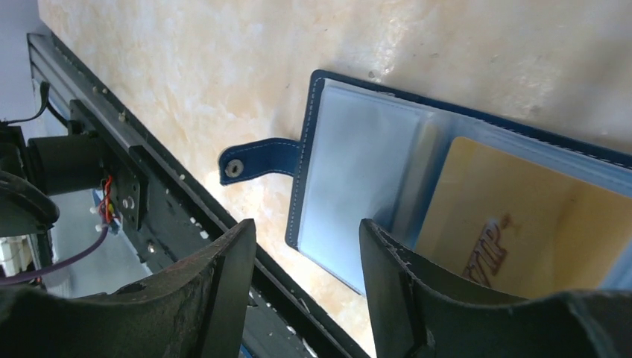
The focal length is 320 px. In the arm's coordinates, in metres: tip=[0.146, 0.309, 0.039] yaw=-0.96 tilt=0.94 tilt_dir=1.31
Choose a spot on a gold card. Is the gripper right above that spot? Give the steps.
Gold card: pixel (528, 229)
Going straight down, the gripper lands at: (335, 215)
Offset right in the image ≈ 0.084 m
Offset up in the image ≈ 0.017 m (measured in the arm's xy plane; from this camera angle, the point appears below the landing spot)
Image right, in the arm's axes = (cos(yaw), sin(yaw)) = (cos(-0.96), sin(-0.96)) = (0.574, -0.819)
Image up, in the arm's axes = (-sin(yaw), cos(yaw)) = (0.819, 0.574)
Move = offset right · image right + offset up · image up = 0.084 · (0.574, -0.819) + 0.017 · (0.819, 0.574) = (0.062, -0.059) m
Goal = tip + move = (0.146, 0.309) + (0.062, -0.059) = (0.208, 0.250) m
Distance to move = √(0.062² + (-0.059)²) = 0.086 m
Lined up (within 0.02 m)? 0.086 ≥ 0.02, so no
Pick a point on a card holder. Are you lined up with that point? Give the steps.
Card holder: pixel (363, 163)
Going straight down, the gripper lands at: (335, 215)
Offset right in the image ≈ 0.016 m
Offset up in the image ≈ 0.029 m
Image right, in the arm's axes = (cos(yaw), sin(yaw)) = (cos(-0.96), sin(-0.96)) = (0.574, -0.819)
Image up, in the arm's axes = (-sin(yaw), cos(yaw)) = (0.819, 0.574)
Move = offset right · image right + offset up · image up = 0.016 · (0.574, -0.819) + 0.029 · (0.819, 0.574) = (0.033, 0.004) m
Goal = tip + move = (0.146, 0.309) + (0.033, 0.004) = (0.179, 0.313) m
Distance to move = √(0.033² + 0.004²) = 0.033 m
Lined up (within 0.02 m)? 0.033 ≥ 0.02, so no
